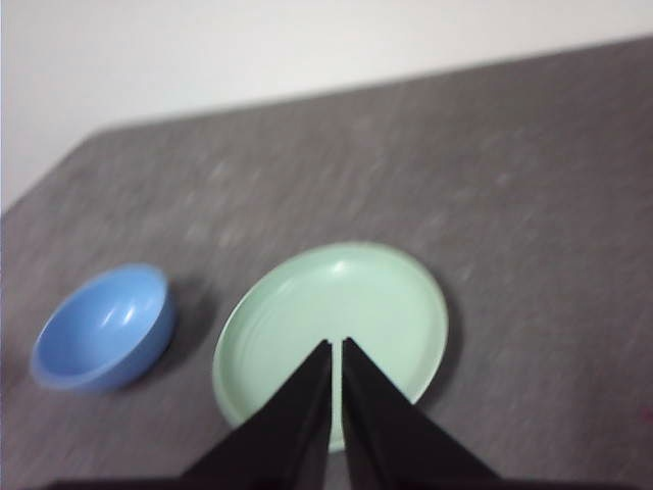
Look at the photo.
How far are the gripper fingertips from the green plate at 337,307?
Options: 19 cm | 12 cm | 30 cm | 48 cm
30 cm
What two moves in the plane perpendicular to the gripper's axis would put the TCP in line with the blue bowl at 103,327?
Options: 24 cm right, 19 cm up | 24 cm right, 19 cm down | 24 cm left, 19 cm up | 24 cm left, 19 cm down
24 cm left, 19 cm down
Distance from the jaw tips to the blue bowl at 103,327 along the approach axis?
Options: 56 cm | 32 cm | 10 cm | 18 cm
32 cm
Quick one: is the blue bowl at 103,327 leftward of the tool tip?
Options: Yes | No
Yes
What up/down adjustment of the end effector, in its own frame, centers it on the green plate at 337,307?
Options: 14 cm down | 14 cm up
14 cm down
